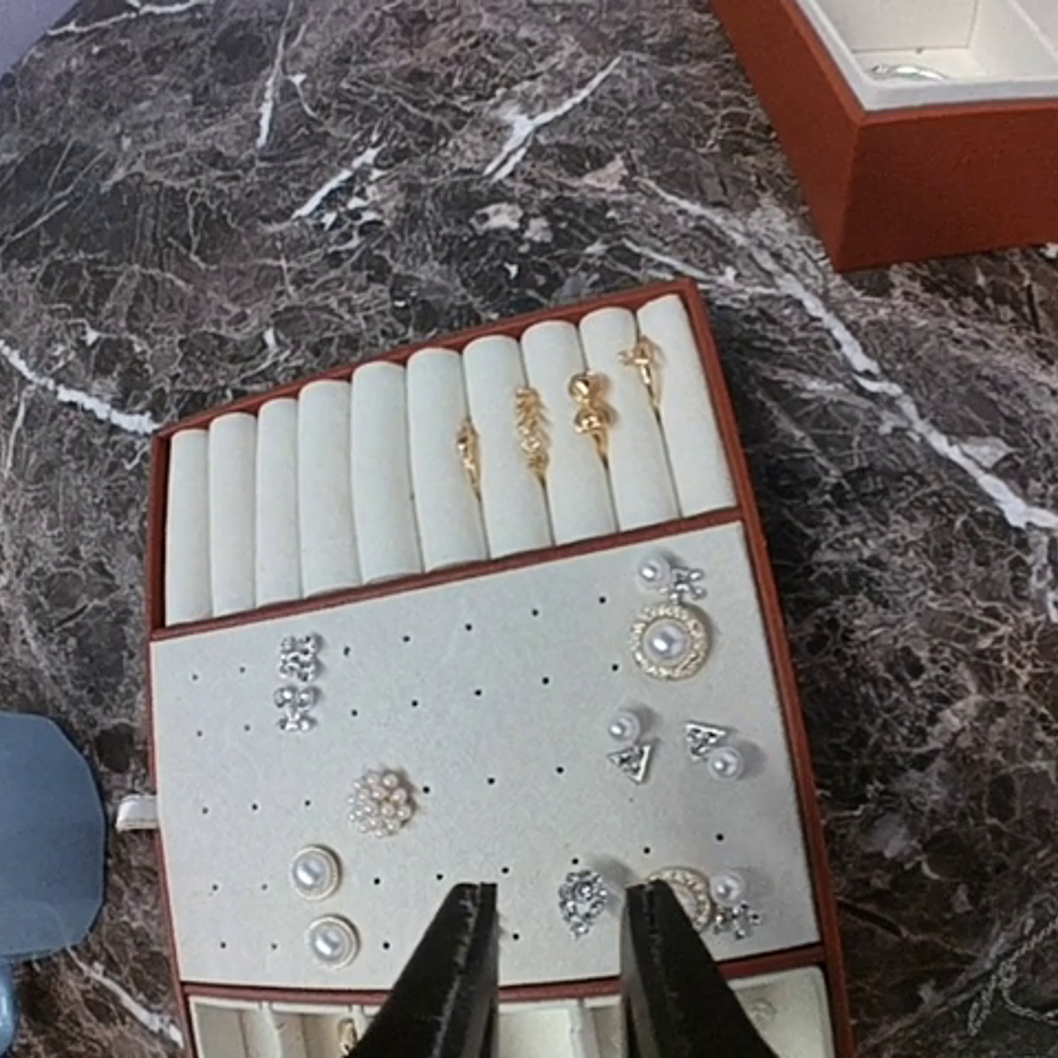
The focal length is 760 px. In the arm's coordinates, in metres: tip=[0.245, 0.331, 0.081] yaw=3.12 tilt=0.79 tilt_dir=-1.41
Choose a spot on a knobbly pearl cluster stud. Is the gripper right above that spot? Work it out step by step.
Knobbly pearl cluster stud: at (384, 805)
Going straight down, the gripper lands at: (605, 873)
Error right in the picture: about -0.045 m
Error up in the picture: about 0.013 m
Picture right, in the arm's axes = (cos(yaw), sin(yaw)) = (cos(3.12), sin(3.12)) = (-1.000, 0.022)
Picture up, in the arm's axes = (-sin(yaw), cos(yaw)) = (-0.022, -1.000)
Move = error right * picture right + error up * picture up = -0.045 * (-1.000, 0.022) + 0.013 * (-0.022, -1.000) = (0.045, -0.014) m
Target = tip + move = (0.245, 0.331) + (0.045, -0.014) = (0.290, 0.317) m
Distance to move = sqrt(0.045^2 + (-0.014)^2) = 0.047 m
Lined up (within 0.02 m)? 0.047 >= 0.02, so no
